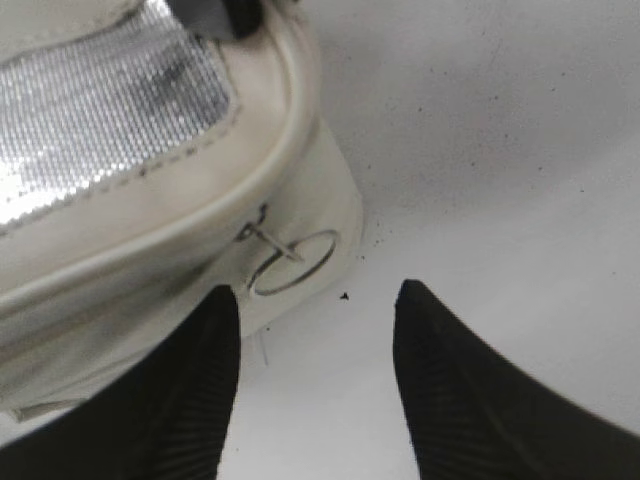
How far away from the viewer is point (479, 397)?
0.073m

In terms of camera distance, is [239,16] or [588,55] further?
[588,55]

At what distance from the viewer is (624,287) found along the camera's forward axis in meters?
0.189

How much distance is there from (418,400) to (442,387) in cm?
1.9

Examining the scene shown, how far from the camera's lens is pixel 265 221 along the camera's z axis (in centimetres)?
11.5

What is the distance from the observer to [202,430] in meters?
0.089

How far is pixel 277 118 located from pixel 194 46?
25mm

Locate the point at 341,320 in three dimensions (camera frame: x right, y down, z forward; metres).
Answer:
(0.008, 0.041, 0.205)

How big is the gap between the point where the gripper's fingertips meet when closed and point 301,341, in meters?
0.089

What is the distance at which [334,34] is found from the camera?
0.769 feet

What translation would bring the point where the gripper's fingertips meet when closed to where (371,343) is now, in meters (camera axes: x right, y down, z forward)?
(0.021, 0.024, 0.080)

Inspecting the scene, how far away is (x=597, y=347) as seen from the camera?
187mm

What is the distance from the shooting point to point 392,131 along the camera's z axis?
0.716ft

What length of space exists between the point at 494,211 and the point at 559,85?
0.061 metres

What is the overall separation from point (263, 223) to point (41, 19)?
6.8 cm

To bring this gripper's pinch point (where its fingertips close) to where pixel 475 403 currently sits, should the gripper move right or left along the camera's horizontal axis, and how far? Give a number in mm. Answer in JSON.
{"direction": "right", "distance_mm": 23}

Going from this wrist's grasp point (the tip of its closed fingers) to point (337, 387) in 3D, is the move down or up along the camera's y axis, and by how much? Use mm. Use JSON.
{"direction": "down", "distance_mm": 42}

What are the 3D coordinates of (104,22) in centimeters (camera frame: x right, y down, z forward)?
(-4.9, -4.5, 11.1)

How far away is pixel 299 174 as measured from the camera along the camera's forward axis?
0.389ft

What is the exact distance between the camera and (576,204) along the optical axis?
198mm

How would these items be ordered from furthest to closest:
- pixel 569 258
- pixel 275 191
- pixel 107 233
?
pixel 569 258
pixel 275 191
pixel 107 233

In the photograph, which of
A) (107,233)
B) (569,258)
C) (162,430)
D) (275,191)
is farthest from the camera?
(569,258)

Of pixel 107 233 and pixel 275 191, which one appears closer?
pixel 107 233

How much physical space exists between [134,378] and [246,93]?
0.187ft

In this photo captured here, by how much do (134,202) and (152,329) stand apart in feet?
0.154

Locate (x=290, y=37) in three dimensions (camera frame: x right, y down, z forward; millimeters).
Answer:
(-6, -36, 97)
